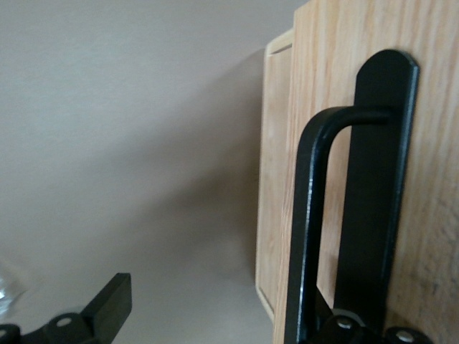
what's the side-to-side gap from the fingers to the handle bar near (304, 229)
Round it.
right: 0.04 m
